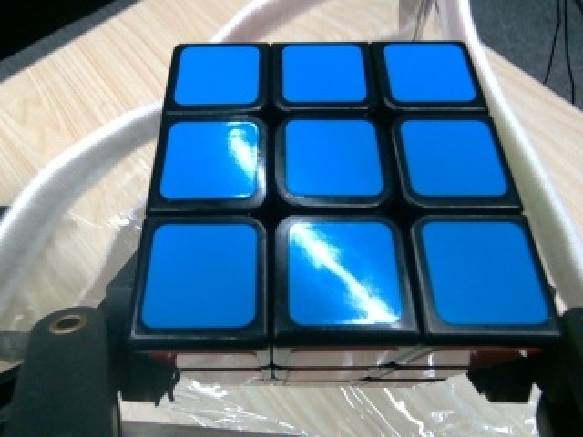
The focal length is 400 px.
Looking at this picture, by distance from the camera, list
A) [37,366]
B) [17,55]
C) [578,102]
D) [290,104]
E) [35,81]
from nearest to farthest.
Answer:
[37,366]
[290,104]
[35,81]
[17,55]
[578,102]

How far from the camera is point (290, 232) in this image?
0.225ft

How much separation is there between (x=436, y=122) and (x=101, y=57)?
0.385m

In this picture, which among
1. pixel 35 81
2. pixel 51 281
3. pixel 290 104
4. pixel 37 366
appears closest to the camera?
pixel 37 366

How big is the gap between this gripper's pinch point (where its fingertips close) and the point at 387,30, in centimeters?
32.9

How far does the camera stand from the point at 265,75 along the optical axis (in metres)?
0.086

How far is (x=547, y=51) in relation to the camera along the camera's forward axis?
1.167 m

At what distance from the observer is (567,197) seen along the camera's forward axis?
0.302 metres

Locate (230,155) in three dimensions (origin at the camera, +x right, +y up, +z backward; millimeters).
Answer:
(-12, 12, -76)

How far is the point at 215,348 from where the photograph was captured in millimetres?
61

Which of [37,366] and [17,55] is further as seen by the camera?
[17,55]

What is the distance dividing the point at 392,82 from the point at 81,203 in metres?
0.298

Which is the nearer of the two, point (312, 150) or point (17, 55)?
point (312, 150)

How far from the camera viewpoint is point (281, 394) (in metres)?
0.254

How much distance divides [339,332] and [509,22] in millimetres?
1453

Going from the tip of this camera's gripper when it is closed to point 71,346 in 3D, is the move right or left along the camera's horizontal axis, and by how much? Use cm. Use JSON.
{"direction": "left", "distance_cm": 4.0}

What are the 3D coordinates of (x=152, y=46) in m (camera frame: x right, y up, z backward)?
(-0.134, 0.166, -0.374)

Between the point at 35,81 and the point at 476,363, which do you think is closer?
the point at 476,363

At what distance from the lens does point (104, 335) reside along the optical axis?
6.5cm

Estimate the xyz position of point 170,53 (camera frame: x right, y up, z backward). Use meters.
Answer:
(-0.115, 0.156, -0.370)

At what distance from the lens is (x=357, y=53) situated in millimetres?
90

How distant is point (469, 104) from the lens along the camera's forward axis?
0.274 ft

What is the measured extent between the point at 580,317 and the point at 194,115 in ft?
0.262

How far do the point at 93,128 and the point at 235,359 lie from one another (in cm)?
33.6

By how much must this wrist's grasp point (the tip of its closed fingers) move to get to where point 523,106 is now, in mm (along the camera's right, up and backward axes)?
(189, 100, -222)

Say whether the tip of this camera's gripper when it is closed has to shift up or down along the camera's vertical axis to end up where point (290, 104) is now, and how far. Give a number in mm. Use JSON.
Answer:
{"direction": "up", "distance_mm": 30}

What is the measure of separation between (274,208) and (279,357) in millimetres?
27
